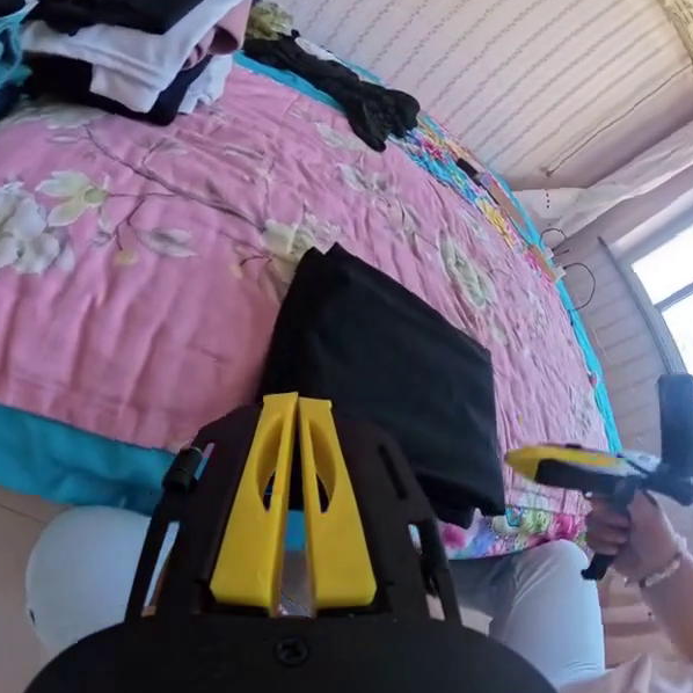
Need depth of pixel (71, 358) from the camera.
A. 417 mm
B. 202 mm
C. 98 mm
B
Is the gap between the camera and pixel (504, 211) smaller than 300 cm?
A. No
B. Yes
B
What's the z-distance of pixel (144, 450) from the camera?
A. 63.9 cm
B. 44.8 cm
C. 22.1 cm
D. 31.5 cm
C
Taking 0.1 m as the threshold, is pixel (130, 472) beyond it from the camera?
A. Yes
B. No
A
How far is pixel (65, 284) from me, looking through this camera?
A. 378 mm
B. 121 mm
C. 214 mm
C
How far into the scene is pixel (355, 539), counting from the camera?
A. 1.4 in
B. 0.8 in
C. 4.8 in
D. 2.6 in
D
